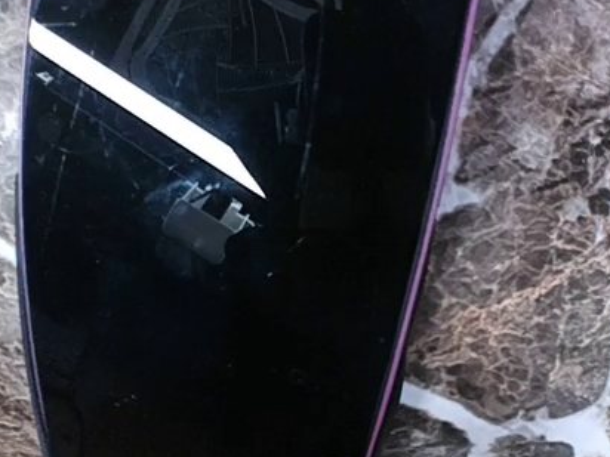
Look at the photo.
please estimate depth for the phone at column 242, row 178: 0.081 m
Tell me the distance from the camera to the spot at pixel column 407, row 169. 0.080 m
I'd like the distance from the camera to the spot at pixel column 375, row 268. 0.083 m
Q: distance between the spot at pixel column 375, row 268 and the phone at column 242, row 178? 0.026 m
